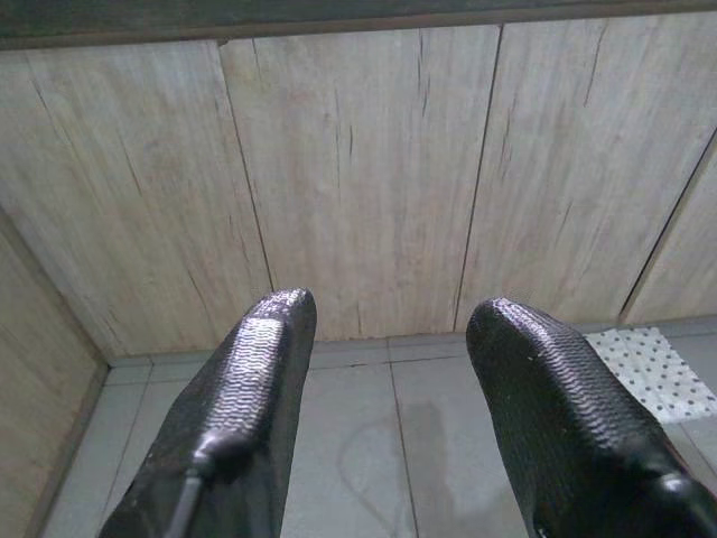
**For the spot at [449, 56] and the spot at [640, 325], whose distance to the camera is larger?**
The spot at [640, 325]

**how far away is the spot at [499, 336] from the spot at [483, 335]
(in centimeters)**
0.8 cm

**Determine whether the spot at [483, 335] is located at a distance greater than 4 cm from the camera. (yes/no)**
Yes

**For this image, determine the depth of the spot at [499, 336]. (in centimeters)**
8.8 cm

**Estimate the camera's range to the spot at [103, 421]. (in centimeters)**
91.6 cm

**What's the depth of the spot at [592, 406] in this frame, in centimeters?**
6.2 cm

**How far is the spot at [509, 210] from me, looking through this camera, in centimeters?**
79.5 cm

